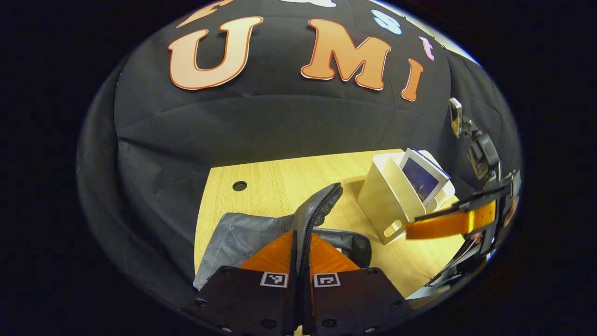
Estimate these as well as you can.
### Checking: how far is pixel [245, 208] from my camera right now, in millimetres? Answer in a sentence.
The estimated depth of pixel [245, 208] from the camera is 463 mm.

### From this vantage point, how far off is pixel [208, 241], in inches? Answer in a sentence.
The range from the camera to pixel [208, 241] is 13.5 in.

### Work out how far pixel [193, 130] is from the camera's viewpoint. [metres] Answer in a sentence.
Pixel [193, 130] appears at a camera distance of 0.450 m.

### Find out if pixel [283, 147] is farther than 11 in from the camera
yes

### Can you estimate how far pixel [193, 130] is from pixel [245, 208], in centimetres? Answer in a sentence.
In the real scene, pixel [245, 208] and pixel [193, 130] are separated by 38.7 cm, point to point.

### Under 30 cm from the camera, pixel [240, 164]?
no

